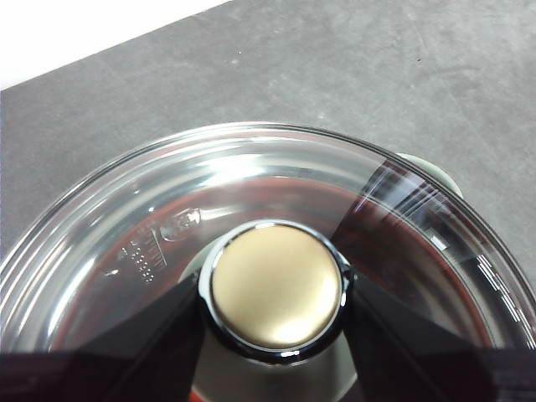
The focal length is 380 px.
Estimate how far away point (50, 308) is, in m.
0.15
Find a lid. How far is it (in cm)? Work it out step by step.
Pixel: (118, 242)
Edge pixels: (22, 238), (494, 234)
Size in the image = √((494 - 22)² + (238 - 234)²) = 472 px
Real size ≈ 20.2 cm
Depth = focal length · real size / size in the image = 380 · 20.2 / 472 = 16.3 cm
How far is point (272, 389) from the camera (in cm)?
11.1
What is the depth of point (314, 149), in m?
0.19
